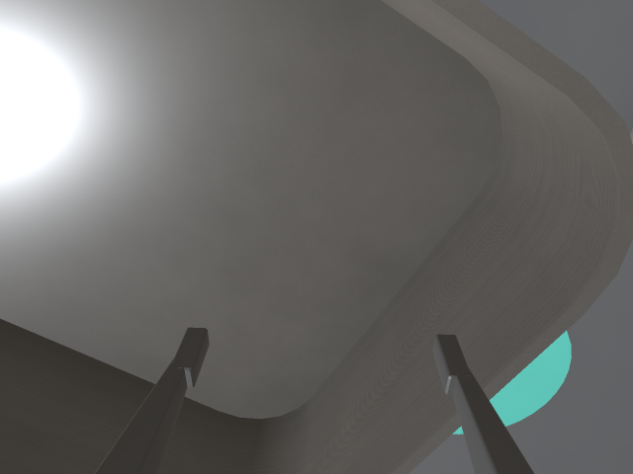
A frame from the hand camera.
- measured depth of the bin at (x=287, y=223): 8.0 inches
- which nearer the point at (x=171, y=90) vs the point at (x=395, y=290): the point at (x=171, y=90)
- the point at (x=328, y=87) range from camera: 6.8 inches
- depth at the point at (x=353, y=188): 7.6 inches
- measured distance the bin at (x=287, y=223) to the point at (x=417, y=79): 3.2 inches
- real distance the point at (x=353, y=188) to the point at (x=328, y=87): 1.7 inches
